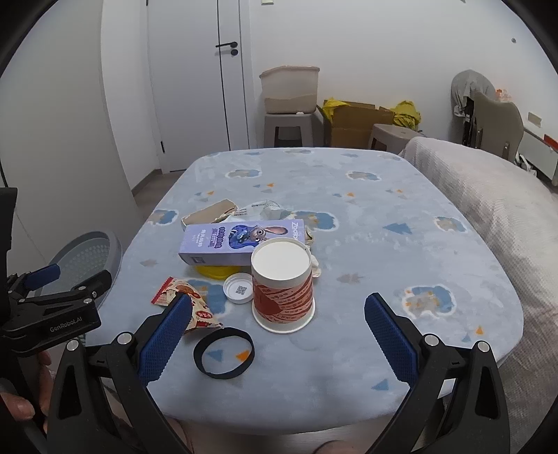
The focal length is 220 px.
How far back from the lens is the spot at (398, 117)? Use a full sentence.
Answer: The range from the camera to the spot at (398, 117) is 1160 mm.
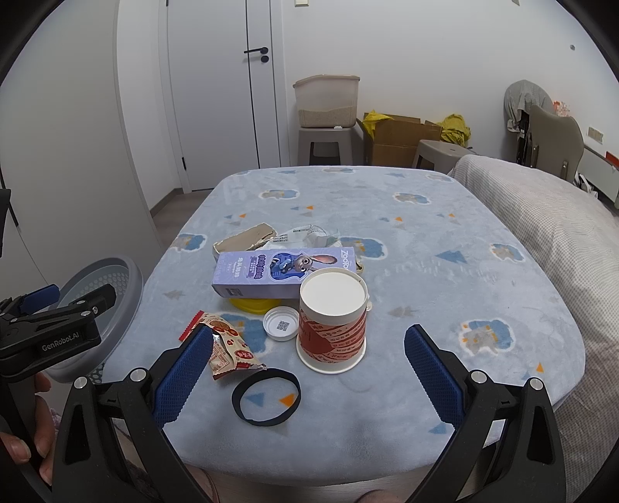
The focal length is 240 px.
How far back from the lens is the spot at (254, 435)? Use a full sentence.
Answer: The range from the camera to the spot at (254, 435) is 157 mm.
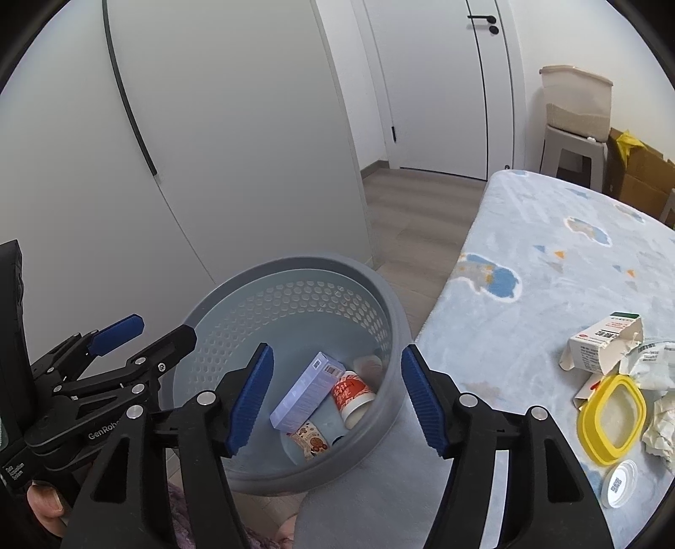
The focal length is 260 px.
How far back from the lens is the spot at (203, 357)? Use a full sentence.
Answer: The range from the camera to the spot at (203, 357) is 288 mm.
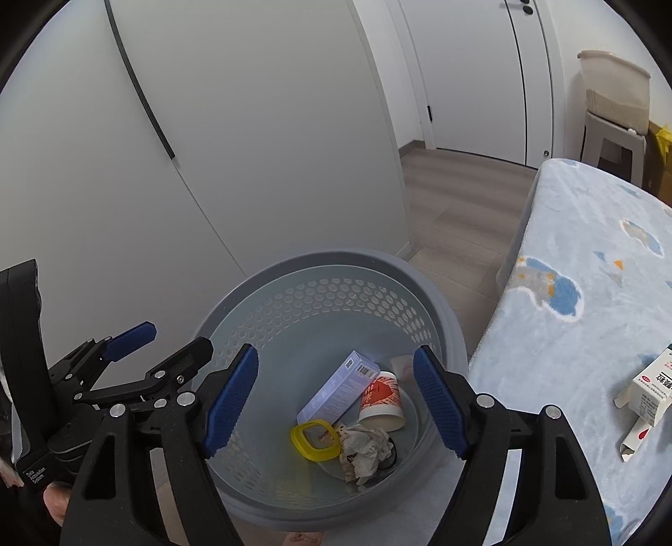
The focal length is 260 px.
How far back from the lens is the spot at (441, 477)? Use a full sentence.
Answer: The range from the camera to the spot at (441, 477) is 114 mm.
